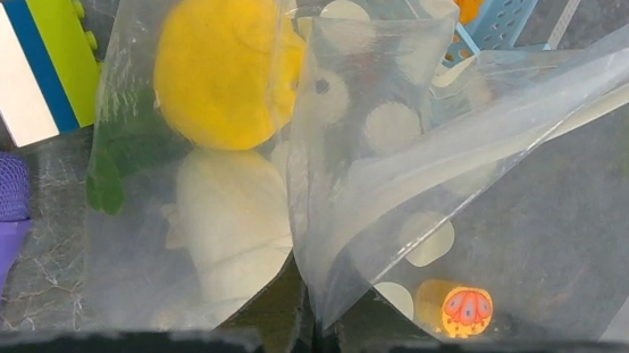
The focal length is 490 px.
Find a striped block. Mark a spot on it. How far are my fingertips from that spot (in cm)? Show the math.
Where the fingertips would meet: pixel (320, 245), depth: about 14.9 cm
Striped block: pixel (30, 41), depth: about 23.0 cm
Forward = object depth - fingertip depth = 23.0 - 14.9 = 8.1 cm
Right of the fingertips: about -13.8 cm
Down from the fingertips: about -8.6 cm
Straight-line distance = sqrt(forward^2 + right^2 + down^2) = sqrt(8.1^2 + (-13.8)^2 + (-8.6)^2) = 18.2 cm
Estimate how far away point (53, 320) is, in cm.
26.5
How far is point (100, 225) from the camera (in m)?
0.27
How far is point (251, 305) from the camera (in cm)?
9.2
